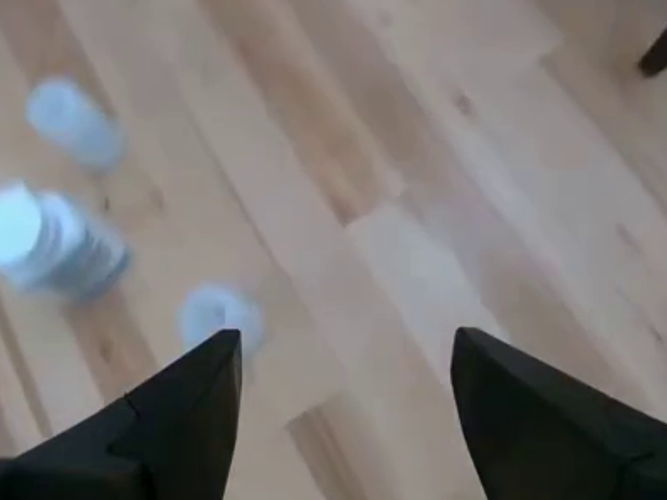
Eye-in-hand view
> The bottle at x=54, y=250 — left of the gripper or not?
Yep
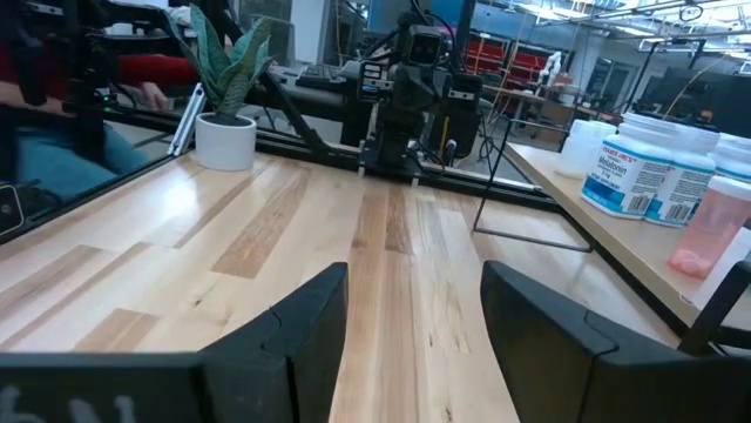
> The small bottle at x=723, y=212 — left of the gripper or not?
Nope
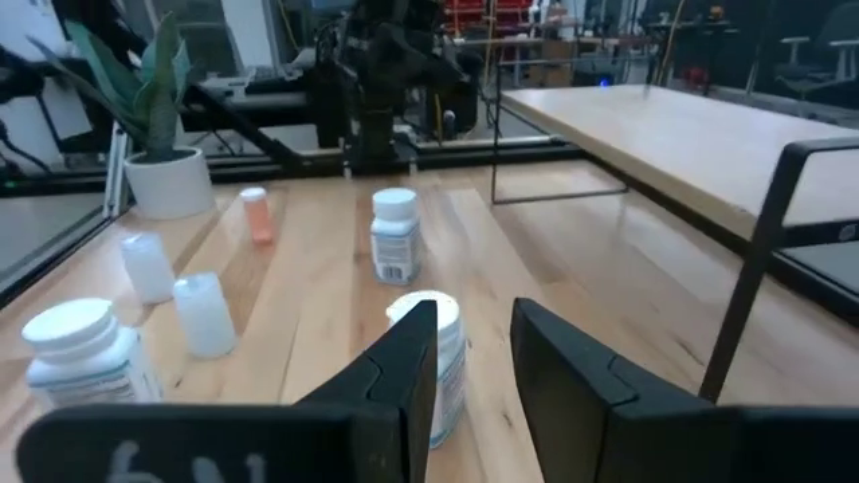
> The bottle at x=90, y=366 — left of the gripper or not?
Yep
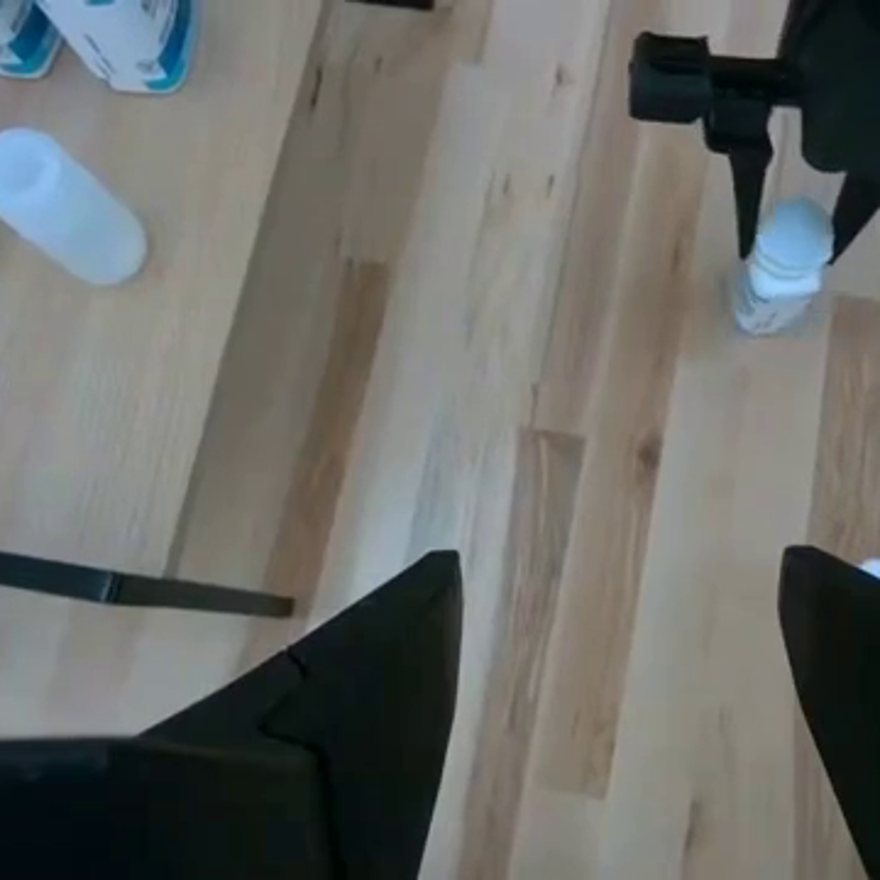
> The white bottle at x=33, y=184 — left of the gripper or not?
Yep
